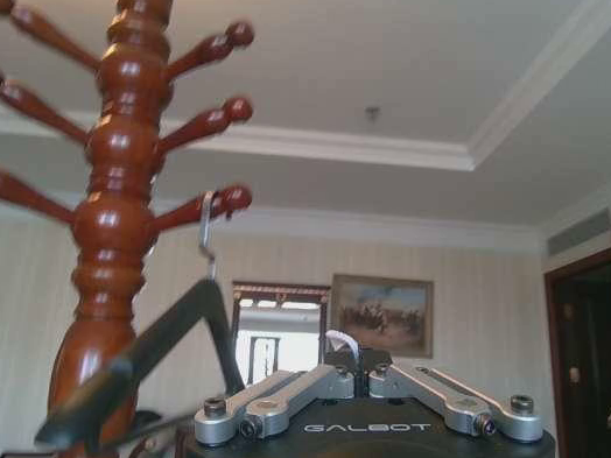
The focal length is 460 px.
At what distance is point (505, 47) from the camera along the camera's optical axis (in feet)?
6.667

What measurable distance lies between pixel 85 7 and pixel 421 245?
9.122 ft

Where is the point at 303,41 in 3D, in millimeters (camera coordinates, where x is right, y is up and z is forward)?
(-5, 834, 2093)

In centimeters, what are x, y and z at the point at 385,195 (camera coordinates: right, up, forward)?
(58.2, 24.2, 332.9)

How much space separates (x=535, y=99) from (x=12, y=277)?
3.669 meters

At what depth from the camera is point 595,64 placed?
1.921 m

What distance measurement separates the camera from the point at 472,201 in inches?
132.68

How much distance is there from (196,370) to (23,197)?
3108mm

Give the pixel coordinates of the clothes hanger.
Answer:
(153,358)

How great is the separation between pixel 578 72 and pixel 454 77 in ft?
1.789

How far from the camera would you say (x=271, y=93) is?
2.476 m

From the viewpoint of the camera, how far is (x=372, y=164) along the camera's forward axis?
2.904 m

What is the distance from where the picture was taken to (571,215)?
3372 mm

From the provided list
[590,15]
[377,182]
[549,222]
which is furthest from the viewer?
[549,222]

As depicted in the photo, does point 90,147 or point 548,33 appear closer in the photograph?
point 90,147

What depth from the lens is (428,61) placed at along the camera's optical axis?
7.081ft

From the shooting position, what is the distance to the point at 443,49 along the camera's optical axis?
2.076m

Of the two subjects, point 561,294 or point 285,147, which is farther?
point 561,294

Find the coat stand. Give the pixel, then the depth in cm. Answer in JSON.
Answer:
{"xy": [111, 270], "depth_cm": 48.2}
